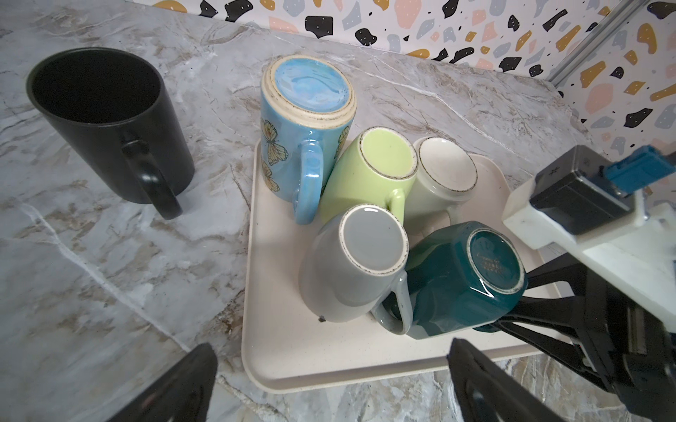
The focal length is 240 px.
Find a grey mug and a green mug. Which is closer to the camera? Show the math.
Grey mug: at (351, 266), depth ≈ 15.1 cm
Green mug: at (365, 175), depth ≈ 19.3 cm
Compare the depths: 15.1 < 19.3
Answer: grey mug
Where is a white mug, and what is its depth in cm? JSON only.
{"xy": [443, 175], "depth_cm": 24.1}
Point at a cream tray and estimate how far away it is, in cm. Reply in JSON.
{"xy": [292, 347], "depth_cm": 21.2}
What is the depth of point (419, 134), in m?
0.395
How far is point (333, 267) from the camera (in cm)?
15.7
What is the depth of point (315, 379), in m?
0.205
